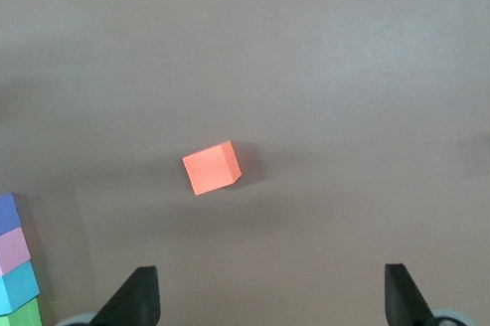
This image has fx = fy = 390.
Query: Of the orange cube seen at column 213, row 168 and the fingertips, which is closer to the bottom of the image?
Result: the fingertips
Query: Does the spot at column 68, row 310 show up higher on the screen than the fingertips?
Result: no
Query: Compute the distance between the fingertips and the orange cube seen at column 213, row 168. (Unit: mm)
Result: 413 mm
